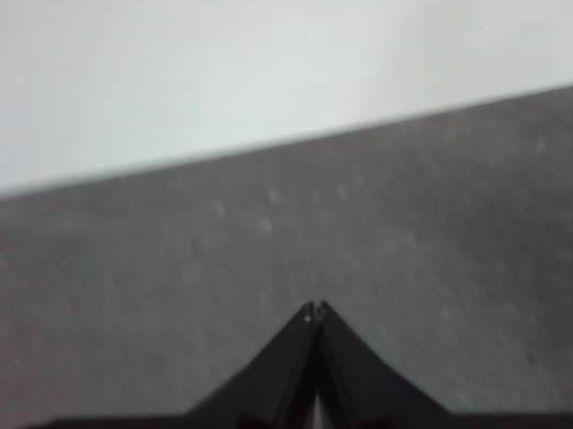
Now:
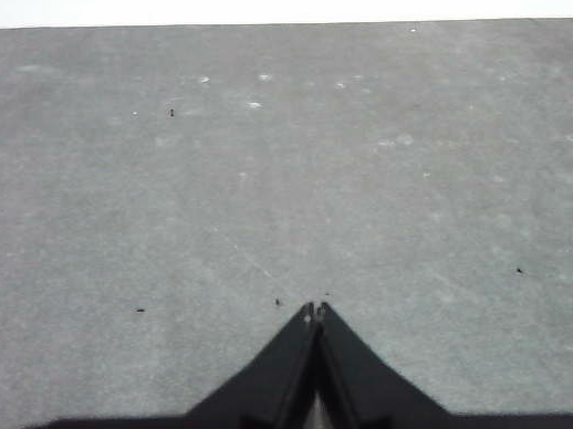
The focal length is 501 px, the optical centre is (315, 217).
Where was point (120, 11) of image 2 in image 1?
[140, 158]
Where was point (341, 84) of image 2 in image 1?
[344, 194]
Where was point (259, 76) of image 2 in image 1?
[269, 198]
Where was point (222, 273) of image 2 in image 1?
hidden
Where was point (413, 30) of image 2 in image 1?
[403, 129]
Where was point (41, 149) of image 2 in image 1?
[84, 303]
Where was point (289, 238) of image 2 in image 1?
hidden
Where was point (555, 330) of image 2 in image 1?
hidden
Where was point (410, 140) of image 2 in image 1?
[413, 240]
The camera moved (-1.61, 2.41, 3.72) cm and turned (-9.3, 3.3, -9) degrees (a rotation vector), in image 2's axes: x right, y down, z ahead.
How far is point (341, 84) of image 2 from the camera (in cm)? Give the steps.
Same point in image 1: (344, 194)
Lens distortion: small
With the camera's turn undone = (344, 194) rotated by (9.3, -3.3, 9) degrees = (325, 114)
Parallax in y = 114 - 84 = 30 px
Pixels from centre = 114 - 217 = -103 px
Depth = (focal length * move down - pixels from centre * move ahead) / parallax = (501 * 2.41 - (-103) * 3.72) / 30 = (1207.41 - (-383.16)) / 30 = 1590.57 / 30 = 53.0 cm
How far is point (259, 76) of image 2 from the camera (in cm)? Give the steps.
Same point in image 1: (269, 198)
Lens distortion: small
With the camera's turn undone = (269, 198) rotated by (9.3, -3.3, 9) degrees = (249, 106)
Parallax in y = 106 - 76 = 30 px
Pixels from centre = 106 - 217 = -111 px
Depth = (focal length * move down - pixels from centre * move ahead) / parallax = (501 * 2.41 - (-111) * 3.72) / 30 = (1207.41 - (-412.92)) / 30 = 1620.33 / 30 = 54.0 cm
